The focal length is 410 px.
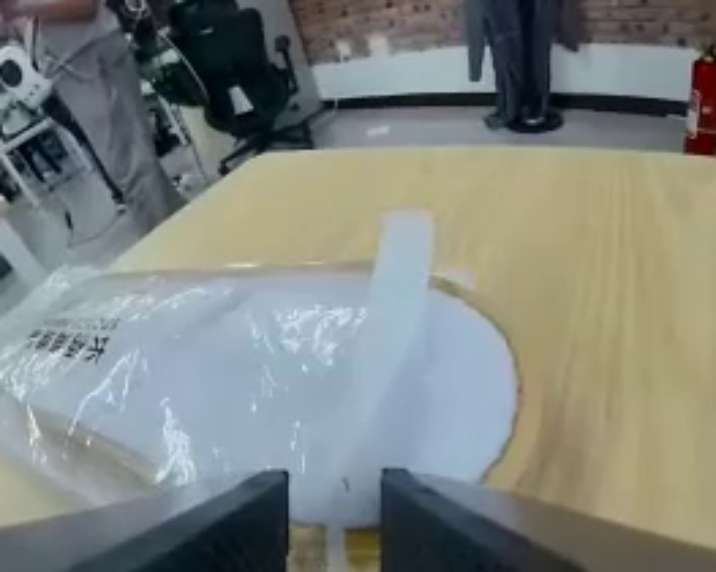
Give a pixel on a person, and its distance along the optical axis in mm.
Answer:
(66,20), 1070 mm

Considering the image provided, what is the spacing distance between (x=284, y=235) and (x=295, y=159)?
0.160 metres

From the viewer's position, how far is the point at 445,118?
7.743 ft

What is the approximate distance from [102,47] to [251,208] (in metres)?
1.433

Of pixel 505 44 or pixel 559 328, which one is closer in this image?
pixel 559 328

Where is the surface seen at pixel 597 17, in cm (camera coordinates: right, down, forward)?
(119.2, -130.3, 165.5)

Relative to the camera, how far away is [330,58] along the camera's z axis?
2.780 m

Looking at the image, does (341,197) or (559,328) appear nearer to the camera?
(559,328)

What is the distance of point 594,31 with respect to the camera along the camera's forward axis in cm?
170.5

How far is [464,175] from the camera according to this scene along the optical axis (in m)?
0.290

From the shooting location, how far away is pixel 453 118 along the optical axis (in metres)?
2.326

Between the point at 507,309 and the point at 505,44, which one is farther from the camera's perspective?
the point at 505,44

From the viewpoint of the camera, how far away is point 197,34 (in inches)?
64.65

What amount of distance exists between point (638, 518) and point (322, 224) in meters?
0.243

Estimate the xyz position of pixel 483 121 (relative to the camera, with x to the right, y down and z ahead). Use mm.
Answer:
(719, -932, 2203)

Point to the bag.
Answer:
(194,374)

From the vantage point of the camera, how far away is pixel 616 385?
141 mm

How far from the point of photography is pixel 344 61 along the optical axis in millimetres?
2731

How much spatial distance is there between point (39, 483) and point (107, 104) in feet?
5.158
